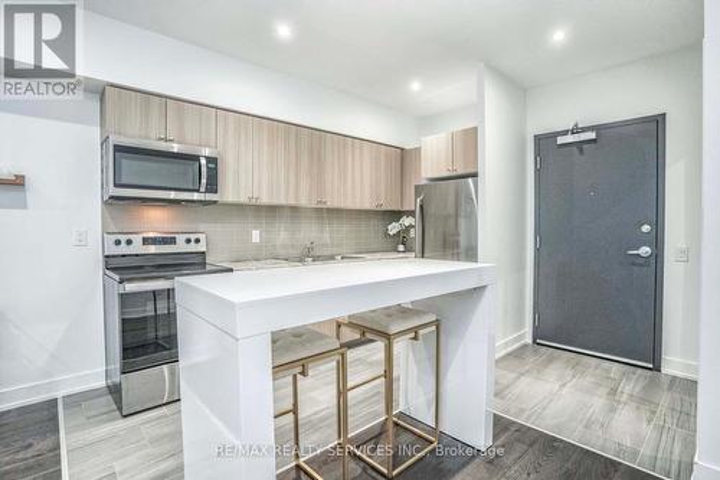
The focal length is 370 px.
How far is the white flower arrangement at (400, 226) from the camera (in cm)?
453.1
